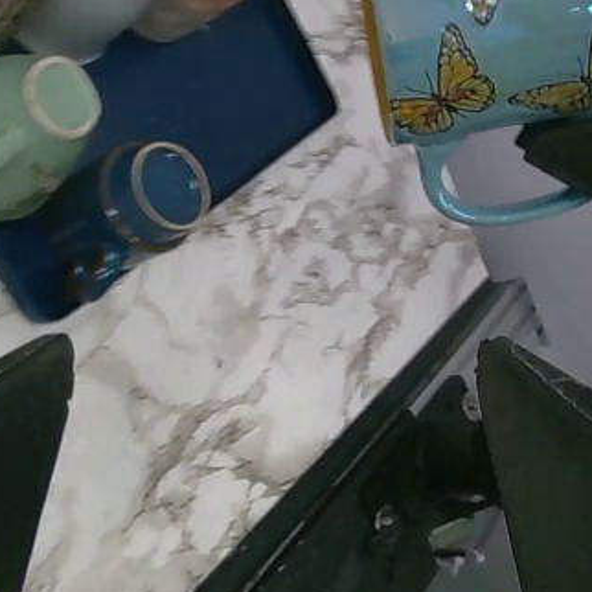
Is 'go left' good advice for getting the gripper to the mug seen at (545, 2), judging by the camera view?
a. no b. yes
a
Quick one, camera's view: which side of the mug is closer to the gripper, right or left?
a. right b. left
b
